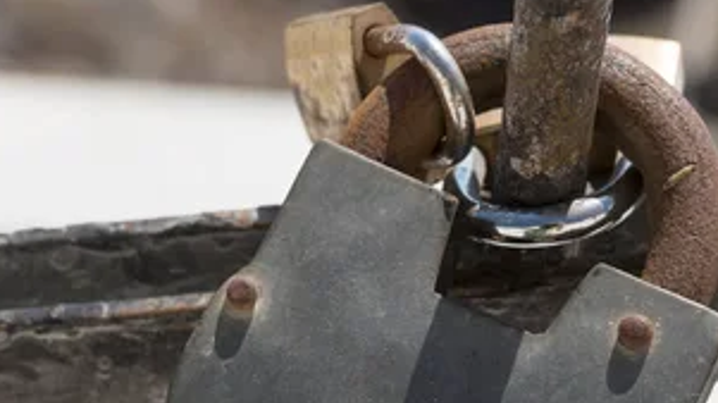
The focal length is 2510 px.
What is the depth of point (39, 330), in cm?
49.4
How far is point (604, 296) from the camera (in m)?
0.416
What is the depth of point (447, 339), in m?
0.416
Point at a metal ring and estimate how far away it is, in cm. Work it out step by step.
Location: (549, 215)
Endpoints: (461, 211), (642, 203)
Apparent span = √((642 − 461)² + (211 − 203)²) = 181 px
Real span ≈ 3.2 cm
Distance = focal length × real span / apparent span = 2510 × 3.2 / 181 = 44.4 cm
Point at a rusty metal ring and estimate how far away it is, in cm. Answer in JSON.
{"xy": [623, 120], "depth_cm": 43.9}
